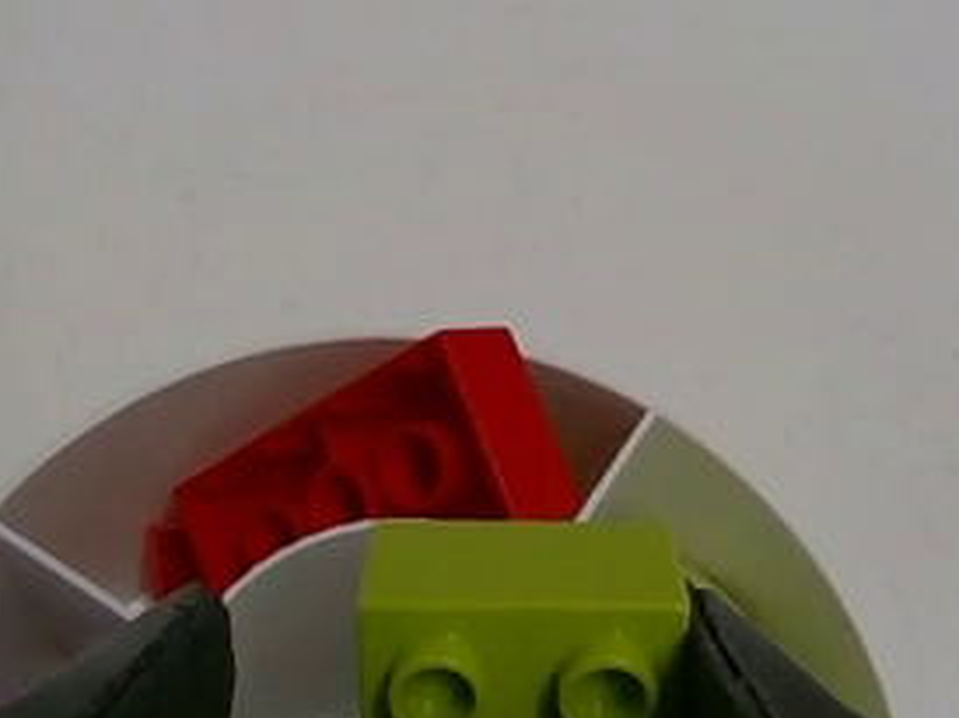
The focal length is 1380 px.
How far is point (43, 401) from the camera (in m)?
0.312
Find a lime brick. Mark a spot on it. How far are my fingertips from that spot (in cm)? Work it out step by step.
Where the fingertips would meet: pixel (446, 622), depth ≈ 14.9 cm
Lime brick: pixel (516, 642), depth ≈ 13.1 cm
Forward = object depth − fingertip depth = 13.1 − 14.9 = -1.8 cm
Right of the fingertips ≈ 0.7 cm
Down from the fingertips ≈ 0.0 cm
Straight-line distance = √(forward² + right² + down²) = √((-1.8)² + 0.7² + 0.0²) = 1.9 cm
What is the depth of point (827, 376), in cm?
33.9
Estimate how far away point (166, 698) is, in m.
0.124
